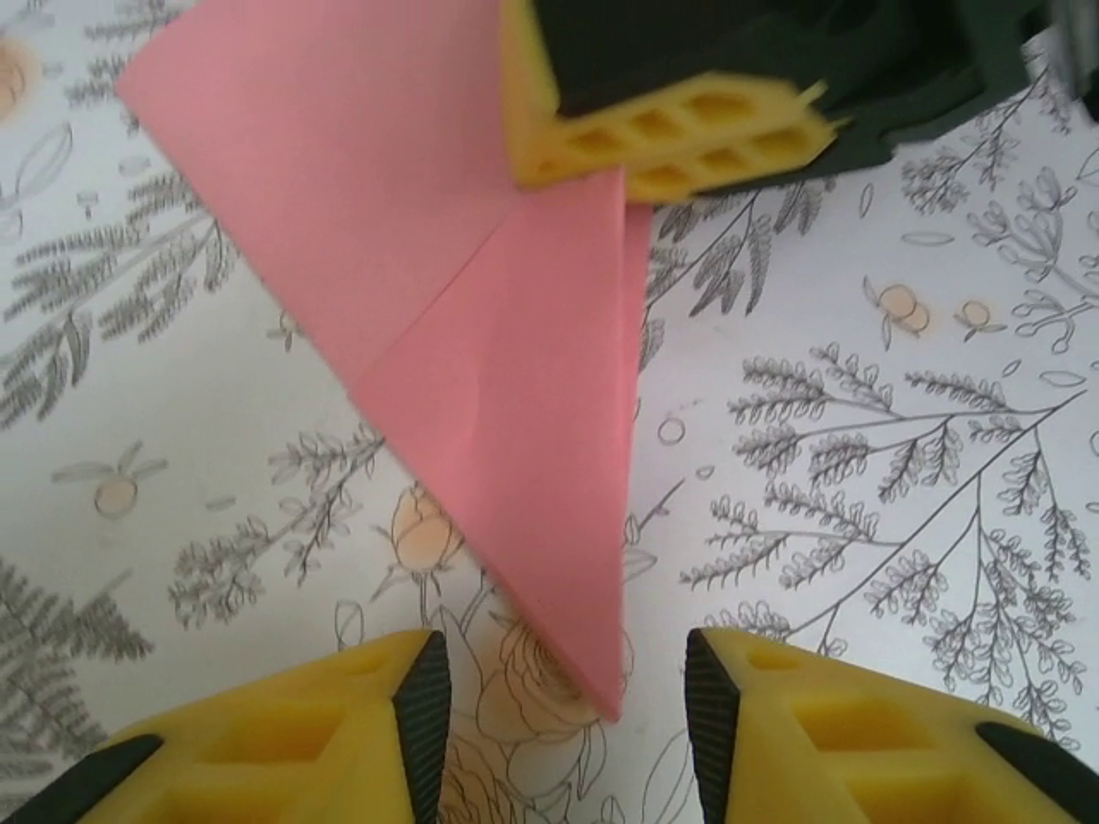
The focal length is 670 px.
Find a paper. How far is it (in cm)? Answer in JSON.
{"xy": [502, 395], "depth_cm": 14.6}
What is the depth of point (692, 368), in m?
0.157
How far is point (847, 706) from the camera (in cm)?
7.1
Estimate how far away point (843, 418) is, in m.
0.157
